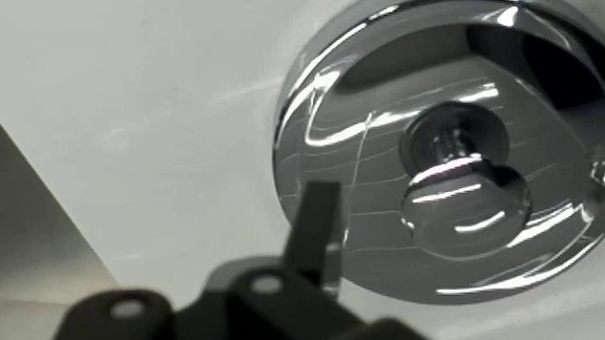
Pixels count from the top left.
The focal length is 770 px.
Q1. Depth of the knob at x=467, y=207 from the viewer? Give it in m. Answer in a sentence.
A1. The distance between the camera and the knob at x=467, y=207 comes out to 0.27 m.

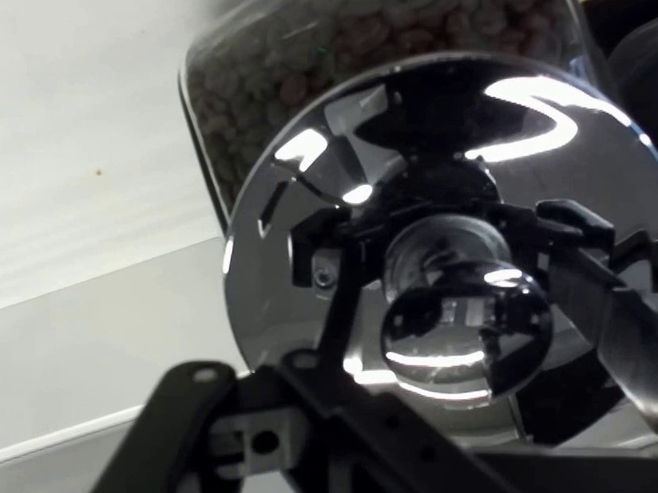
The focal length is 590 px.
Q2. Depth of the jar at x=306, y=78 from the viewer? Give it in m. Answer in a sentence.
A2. The distance between the camera and the jar at x=306, y=78 comes out to 0.20 m.

